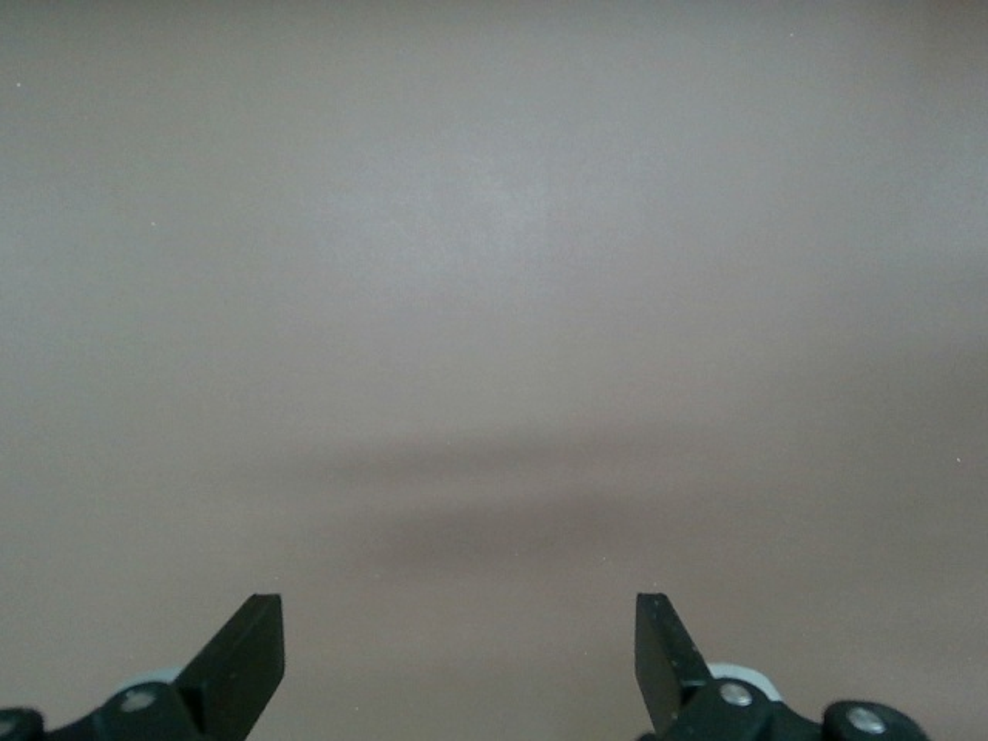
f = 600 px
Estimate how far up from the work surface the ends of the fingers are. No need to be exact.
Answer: I'd estimate 434 mm.
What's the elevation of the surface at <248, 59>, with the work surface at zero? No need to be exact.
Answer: It's 0 mm up.
